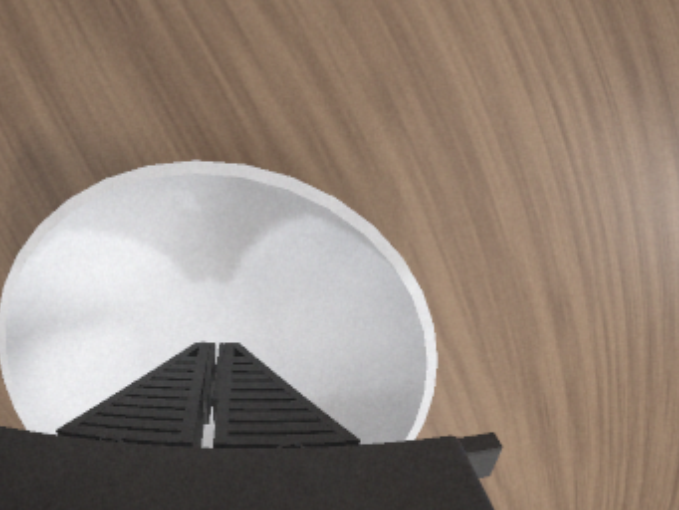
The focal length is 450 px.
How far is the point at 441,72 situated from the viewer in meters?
0.130

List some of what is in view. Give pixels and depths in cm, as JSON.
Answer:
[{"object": "bowl", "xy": [216, 283], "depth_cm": 13.5}]

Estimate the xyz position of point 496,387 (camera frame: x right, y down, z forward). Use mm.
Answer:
(65, 53, 172)

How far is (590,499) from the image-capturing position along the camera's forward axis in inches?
8.58

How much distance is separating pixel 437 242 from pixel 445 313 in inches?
1.06

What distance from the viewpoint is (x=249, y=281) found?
137 mm

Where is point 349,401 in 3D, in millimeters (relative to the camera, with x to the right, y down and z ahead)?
(4, 50, 148)

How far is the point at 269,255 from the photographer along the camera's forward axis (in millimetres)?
134

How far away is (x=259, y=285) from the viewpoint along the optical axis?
0.451ft

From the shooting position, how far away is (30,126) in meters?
0.113

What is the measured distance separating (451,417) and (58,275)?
153 mm

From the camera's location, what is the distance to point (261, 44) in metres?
0.119

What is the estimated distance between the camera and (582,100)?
140mm
